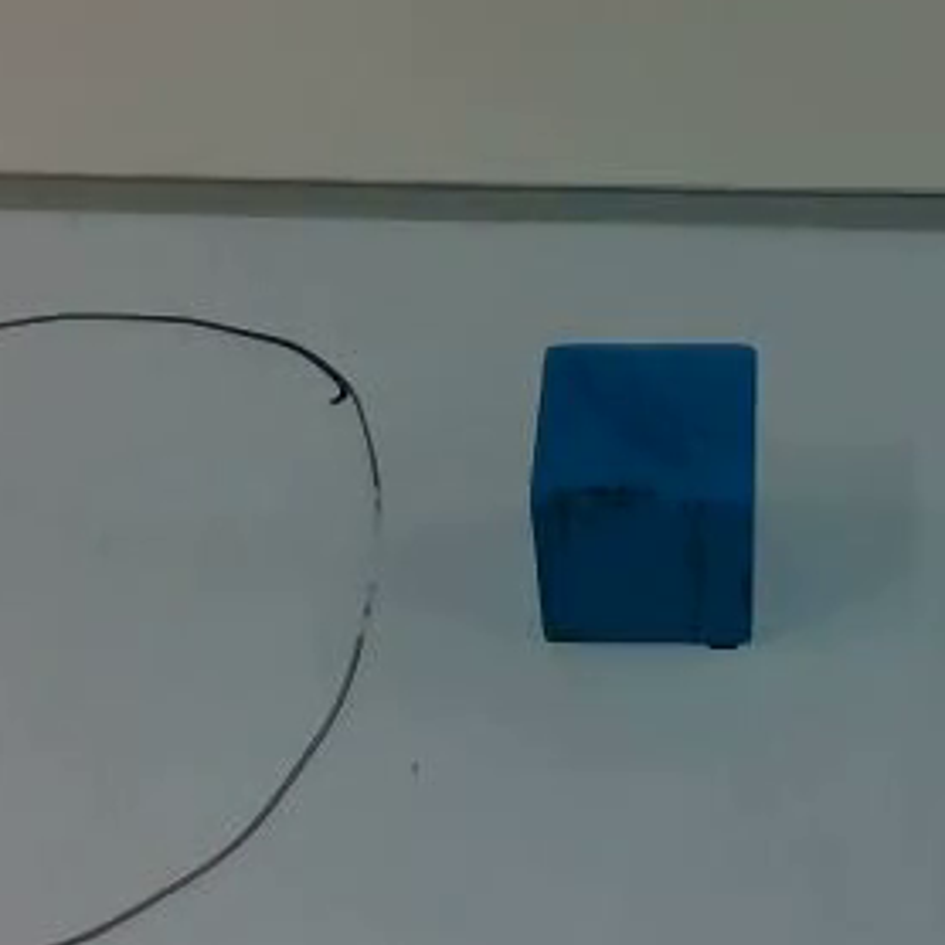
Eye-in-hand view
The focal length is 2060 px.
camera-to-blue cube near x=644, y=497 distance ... 447 mm.
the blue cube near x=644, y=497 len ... 69 mm.
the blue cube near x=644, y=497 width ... 49 mm.
